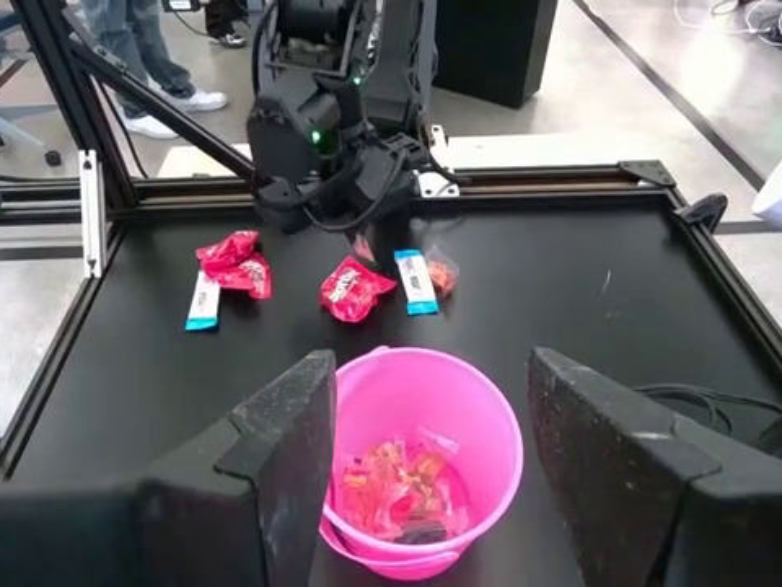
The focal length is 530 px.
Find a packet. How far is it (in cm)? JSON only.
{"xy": [354, 286], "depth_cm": 58.4}
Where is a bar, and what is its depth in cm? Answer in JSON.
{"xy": [416, 281], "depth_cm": 59.8}
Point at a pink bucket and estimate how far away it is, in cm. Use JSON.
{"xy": [421, 406], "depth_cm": 41.8}
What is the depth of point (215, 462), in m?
0.06
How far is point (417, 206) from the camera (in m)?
0.70
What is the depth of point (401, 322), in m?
0.57
